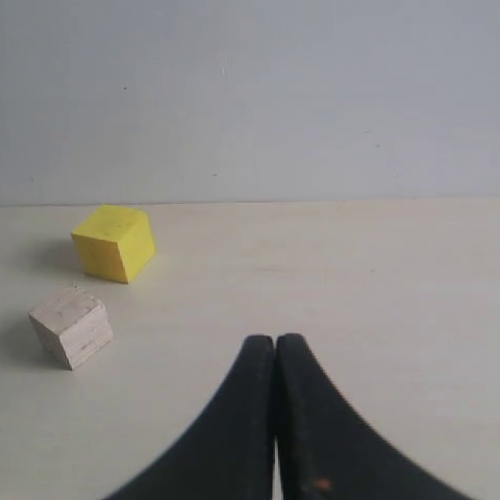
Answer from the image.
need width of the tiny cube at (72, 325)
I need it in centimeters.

For the tiny cube at (72, 325), the width is 7.3 cm.

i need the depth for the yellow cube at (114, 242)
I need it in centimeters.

Along the camera's viewing axis, the yellow cube at (114, 242) is 54.6 cm out.

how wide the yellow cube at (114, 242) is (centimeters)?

The breadth of the yellow cube at (114, 242) is about 9.3 cm.

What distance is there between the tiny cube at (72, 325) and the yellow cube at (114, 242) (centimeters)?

Between the tiny cube at (72, 325) and the yellow cube at (114, 242), the distance is 10.8 cm.

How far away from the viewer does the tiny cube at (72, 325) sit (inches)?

The distance between the lens and the tiny cube at (72, 325) is 18.4 in.

